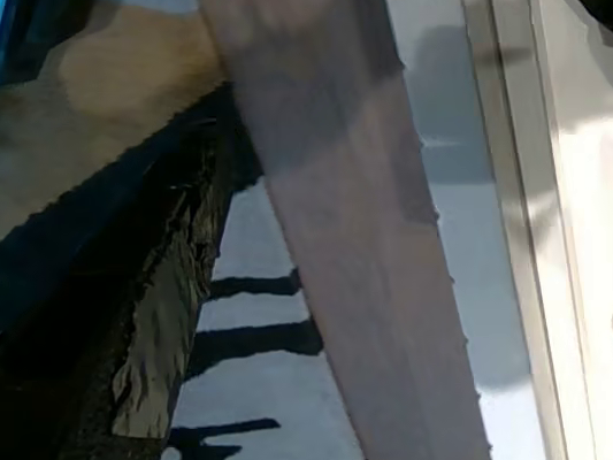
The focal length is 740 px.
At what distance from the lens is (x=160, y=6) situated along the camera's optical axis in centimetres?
64.6

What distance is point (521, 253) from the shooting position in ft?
0.708

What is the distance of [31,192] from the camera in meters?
0.772

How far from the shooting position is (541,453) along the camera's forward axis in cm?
23.4

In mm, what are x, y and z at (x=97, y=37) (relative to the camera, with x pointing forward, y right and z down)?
(675, -177, -166)

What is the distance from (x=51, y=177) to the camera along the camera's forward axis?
757 millimetres

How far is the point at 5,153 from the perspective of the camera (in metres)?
0.757

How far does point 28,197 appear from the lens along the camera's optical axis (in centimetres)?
77.6

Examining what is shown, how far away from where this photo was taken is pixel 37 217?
30.89 inches

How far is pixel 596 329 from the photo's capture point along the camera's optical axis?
13.48 inches
